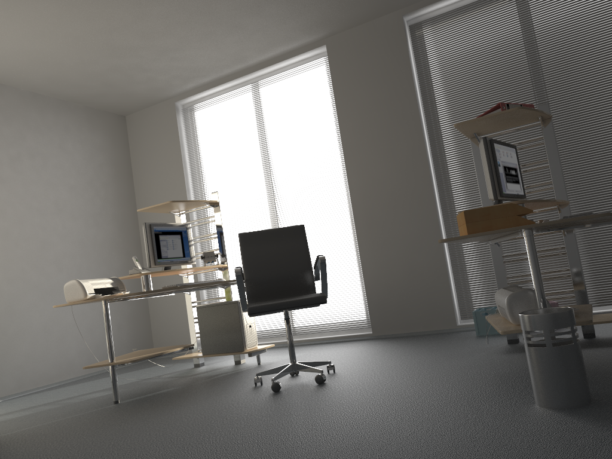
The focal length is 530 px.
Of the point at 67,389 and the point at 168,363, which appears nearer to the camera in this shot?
the point at 67,389

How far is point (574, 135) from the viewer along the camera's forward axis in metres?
4.29

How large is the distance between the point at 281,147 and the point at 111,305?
8.43 feet

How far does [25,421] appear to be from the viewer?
3490 millimetres

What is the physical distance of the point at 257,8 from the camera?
4.53 meters

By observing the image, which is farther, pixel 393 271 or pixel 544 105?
pixel 393 271

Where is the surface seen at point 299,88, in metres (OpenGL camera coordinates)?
(-0.07, 1.50, -5.64)

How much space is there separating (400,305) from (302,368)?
1.76m

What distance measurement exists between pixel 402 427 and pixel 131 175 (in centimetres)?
527

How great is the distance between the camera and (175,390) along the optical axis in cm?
382

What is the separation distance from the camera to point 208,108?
6051 mm

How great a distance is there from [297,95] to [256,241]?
2.28 m

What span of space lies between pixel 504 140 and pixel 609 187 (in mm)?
899

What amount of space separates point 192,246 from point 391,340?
1964 mm

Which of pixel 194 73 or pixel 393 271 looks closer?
pixel 393 271

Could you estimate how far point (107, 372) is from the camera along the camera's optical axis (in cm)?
559

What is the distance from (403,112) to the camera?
4904 millimetres

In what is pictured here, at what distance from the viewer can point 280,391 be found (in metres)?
3.22

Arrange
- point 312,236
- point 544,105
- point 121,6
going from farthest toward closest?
point 312,236
point 121,6
point 544,105

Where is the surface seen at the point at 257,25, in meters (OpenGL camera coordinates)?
(-0.44, 1.86, -4.82)

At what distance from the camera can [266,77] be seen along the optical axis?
19.0 ft

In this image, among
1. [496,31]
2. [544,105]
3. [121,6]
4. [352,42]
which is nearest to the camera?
[544,105]

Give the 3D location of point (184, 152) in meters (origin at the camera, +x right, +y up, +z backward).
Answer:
(-1.42, 0.90, -6.21)
